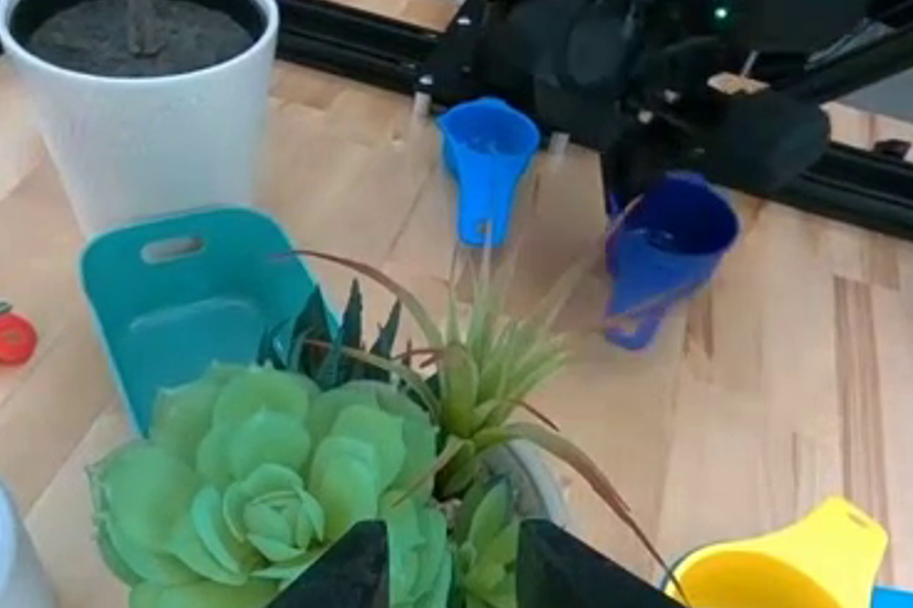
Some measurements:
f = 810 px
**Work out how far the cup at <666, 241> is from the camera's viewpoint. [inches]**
18.6 in.

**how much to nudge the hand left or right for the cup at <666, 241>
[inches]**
Right: 6.3 in.

